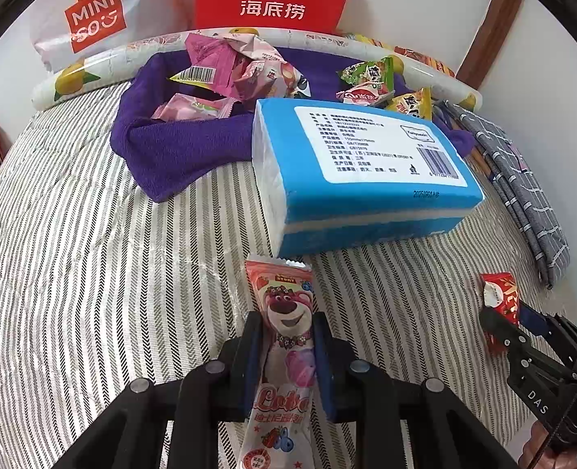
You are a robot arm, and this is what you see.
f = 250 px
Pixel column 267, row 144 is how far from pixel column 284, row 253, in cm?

Looks like 6.1 cm.

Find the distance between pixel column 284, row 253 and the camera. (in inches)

Somewhere near 5.5 in.

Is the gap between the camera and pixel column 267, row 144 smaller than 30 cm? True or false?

true

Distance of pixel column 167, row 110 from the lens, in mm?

Looks like 174 mm.

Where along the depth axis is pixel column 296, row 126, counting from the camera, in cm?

Depth: 12.7 cm.

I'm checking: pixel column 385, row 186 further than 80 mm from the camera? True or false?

true

